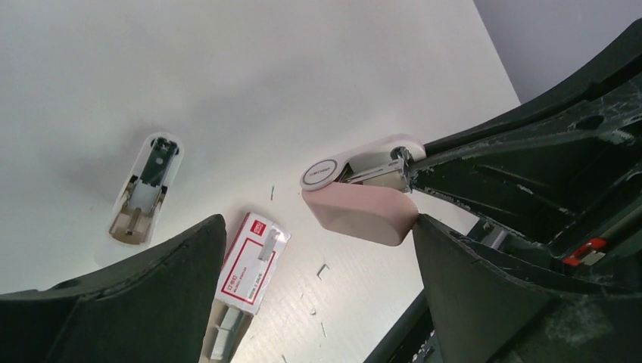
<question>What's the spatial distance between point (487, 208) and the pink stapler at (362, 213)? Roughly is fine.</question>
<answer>7cm</answer>
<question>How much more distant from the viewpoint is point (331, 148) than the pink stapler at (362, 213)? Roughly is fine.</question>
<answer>18cm</answer>
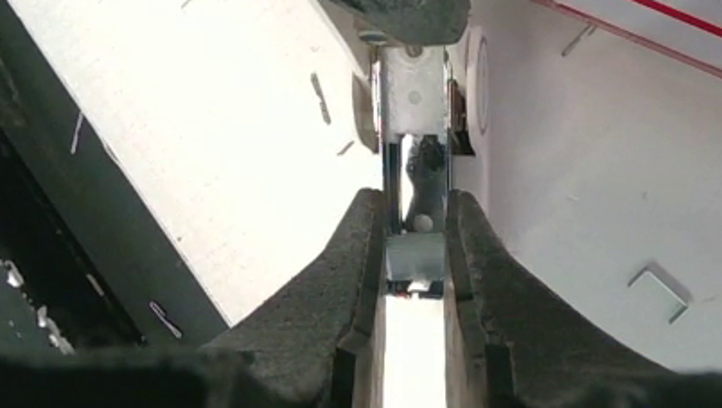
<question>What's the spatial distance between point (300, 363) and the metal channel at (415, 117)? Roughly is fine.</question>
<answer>9cm</answer>
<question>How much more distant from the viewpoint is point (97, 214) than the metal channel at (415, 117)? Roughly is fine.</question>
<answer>5cm</answer>
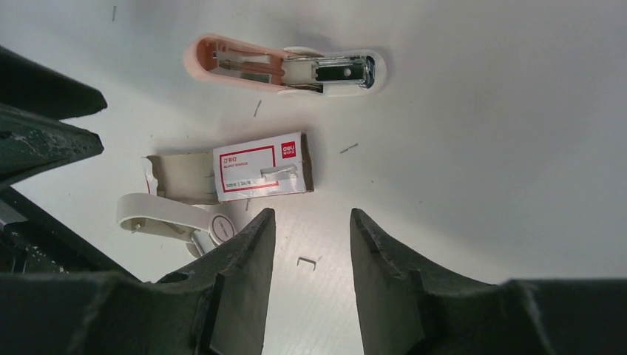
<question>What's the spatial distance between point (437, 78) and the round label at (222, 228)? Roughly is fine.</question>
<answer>17cm</answer>
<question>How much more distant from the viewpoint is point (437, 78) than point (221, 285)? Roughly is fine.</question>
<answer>12cm</answer>
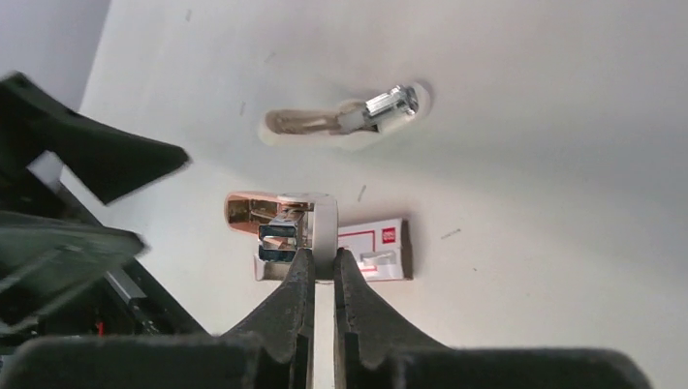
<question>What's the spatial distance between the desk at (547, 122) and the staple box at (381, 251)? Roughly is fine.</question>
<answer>12cm</answer>
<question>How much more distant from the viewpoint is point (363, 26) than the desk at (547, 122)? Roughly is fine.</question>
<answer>9cm</answer>
